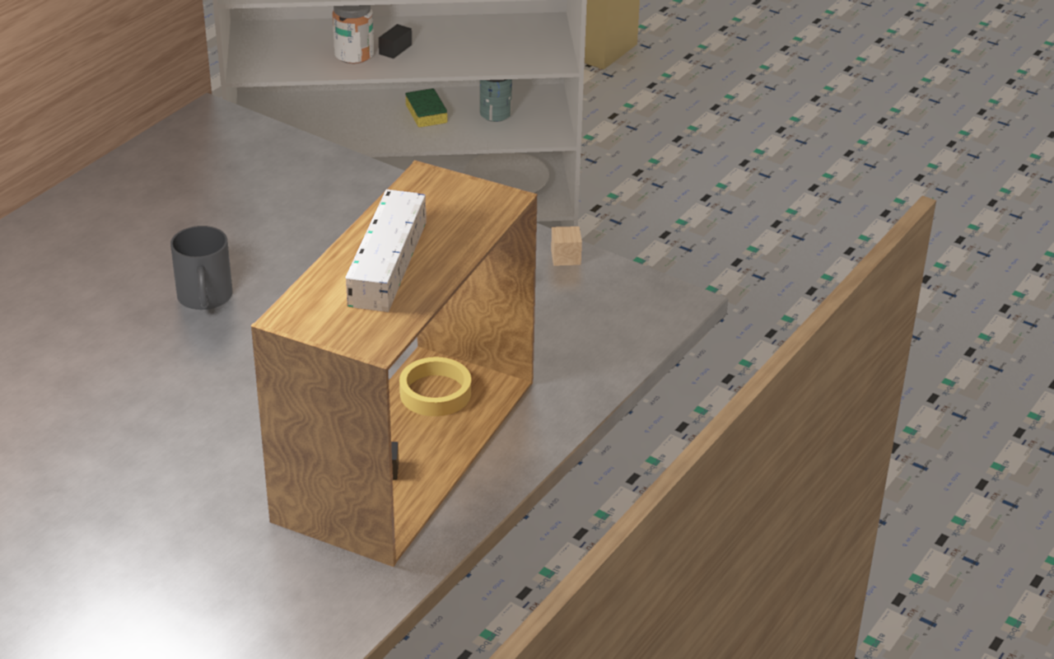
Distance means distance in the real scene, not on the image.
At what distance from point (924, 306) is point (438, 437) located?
5.368 ft

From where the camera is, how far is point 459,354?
2513mm

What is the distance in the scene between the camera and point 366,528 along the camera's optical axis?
2.193 meters

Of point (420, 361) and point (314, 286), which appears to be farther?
point (420, 361)

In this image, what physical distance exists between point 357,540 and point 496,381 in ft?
1.183

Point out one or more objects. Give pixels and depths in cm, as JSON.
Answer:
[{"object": "mug", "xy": [202, 267], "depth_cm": 255.4}]

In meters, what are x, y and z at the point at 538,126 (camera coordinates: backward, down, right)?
(-3.629, -0.395, 0.022)

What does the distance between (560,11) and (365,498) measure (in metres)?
1.726

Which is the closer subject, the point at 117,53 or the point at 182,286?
the point at 182,286

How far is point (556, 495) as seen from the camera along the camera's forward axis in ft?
10.759

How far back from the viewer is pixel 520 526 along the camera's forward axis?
10.548 ft

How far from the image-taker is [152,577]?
219.2cm

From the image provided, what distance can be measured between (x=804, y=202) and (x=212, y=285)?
1790 mm

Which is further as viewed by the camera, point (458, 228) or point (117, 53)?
point (117, 53)

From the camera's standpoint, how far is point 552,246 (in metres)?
2.704

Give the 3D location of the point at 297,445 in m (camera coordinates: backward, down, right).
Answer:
(-2.165, 0.134, -0.266)

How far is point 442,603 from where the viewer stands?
306.8 cm

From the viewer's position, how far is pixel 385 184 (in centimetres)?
286.7
